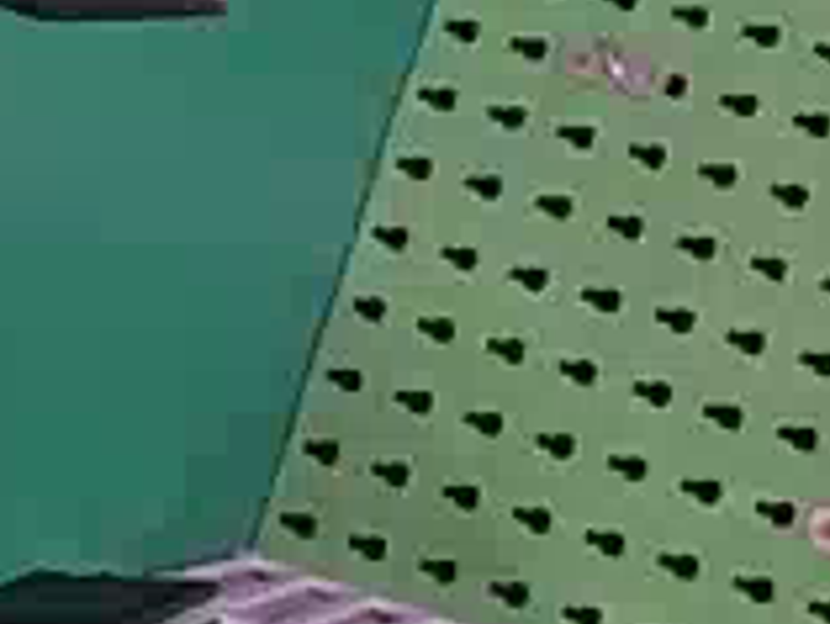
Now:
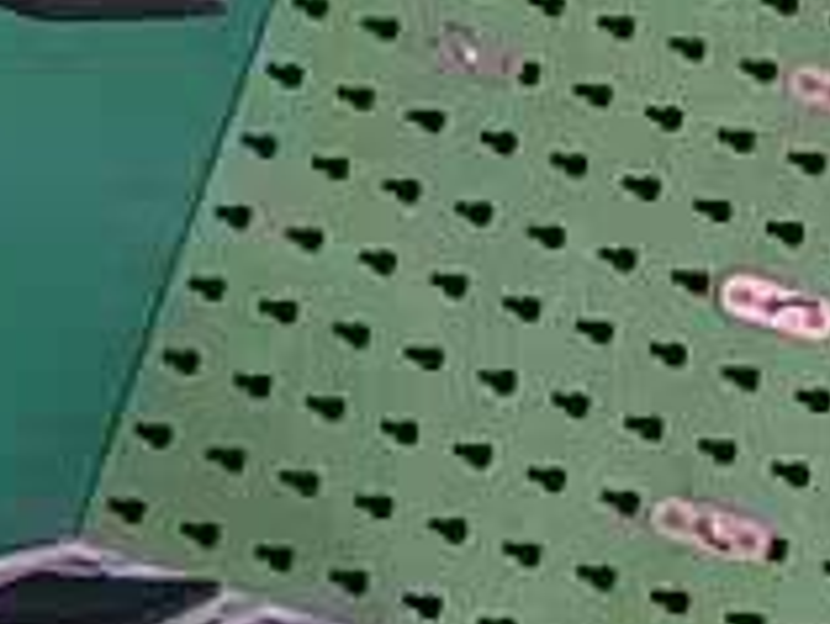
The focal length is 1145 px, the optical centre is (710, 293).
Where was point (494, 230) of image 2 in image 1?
[645, 243]
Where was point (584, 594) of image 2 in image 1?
[742, 607]
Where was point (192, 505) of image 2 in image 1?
[359, 519]
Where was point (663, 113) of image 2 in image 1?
[810, 120]
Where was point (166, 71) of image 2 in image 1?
[328, 99]
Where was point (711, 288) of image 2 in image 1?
out of view
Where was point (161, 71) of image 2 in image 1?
[323, 99]
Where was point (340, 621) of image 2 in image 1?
out of view
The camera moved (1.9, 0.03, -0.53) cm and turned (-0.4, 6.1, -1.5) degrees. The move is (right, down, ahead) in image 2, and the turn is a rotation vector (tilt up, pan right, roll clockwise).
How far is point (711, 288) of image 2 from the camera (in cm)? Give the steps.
Same point in image 1: out of view, so can't triangulate
Depth by eye: about 75.0 cm
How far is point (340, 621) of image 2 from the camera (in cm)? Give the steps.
Same point in image 1: out of view, so can't triangulate
Depth by eye: about 72.2 cm
